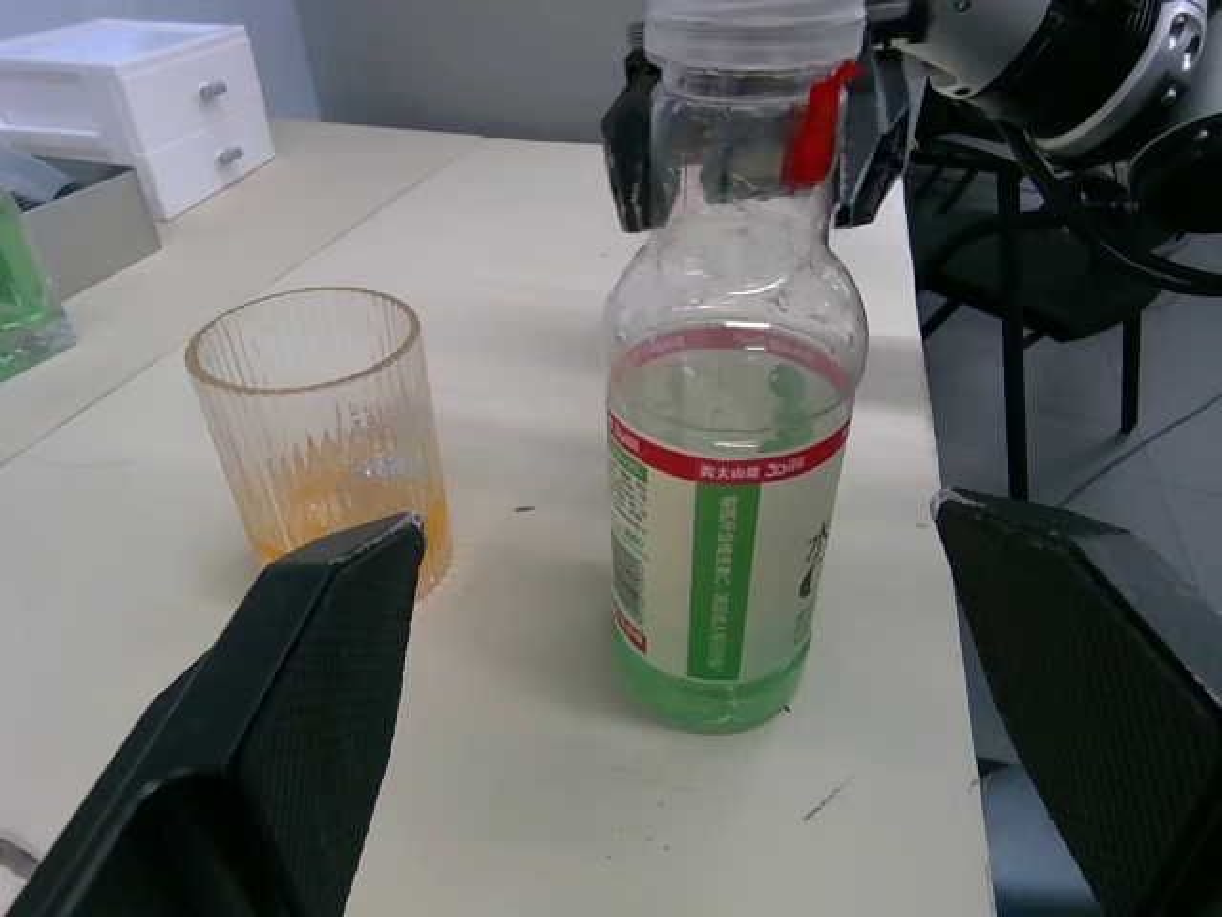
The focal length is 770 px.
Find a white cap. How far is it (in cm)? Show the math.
Pixel: (690, 33)
Edge pixels: (646, 35), (862, 35)
Apparent size = 862 − 646 = 216 px
Physical size ≈ 4.0 cm
Depth = focal length × physical size ÷ apparent size = 770 × 4.0 ÷ 216 = 14.3 cm
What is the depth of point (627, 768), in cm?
21.8
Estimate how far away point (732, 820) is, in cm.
20.6
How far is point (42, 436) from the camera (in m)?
0.348
